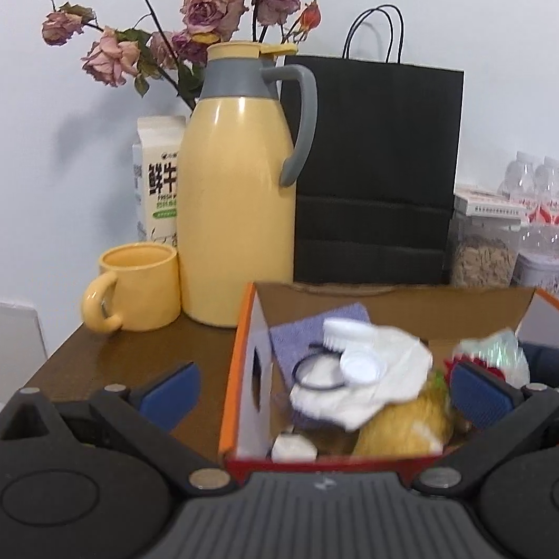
Input: For an observer opposite the camera and looking at it, does the yellow thermos jug at (242, 165) appear to the right of the white round lid at (362, 367)?
Output: Yes
Input: If a level laser beam moves downward across the image from its top, which of the yellow thermos jug at (242, 165) or the white round lid at (362, 367) does it cross first?
Output: The yellow thermos jug
Input: If the yellow thermos jug at (242, 165) were laid flat and centered on top of the white round lid at (362, 367), would it overhang the edges?
Output: Yes
Input: If a divider were set up midway between the white round lid at (362, 367) and the yellow thermos jug at (242, 165), which compartment would the yellow thermos jug at (242, 165) end up in, from the camera's view: right or left?
Output: Left
Input: Suppose a sound pulse were emitted from the camera. Which would it hit sooner, the white round lid at (362, 367) or the yellow thermos jug at (242, 165)?
Output: The white round lid
Input: Would it be wrong to call the yellow thermos jug at (242, 165) the smaller one compared with the white round lid at (362, 367)?
Output: Yes
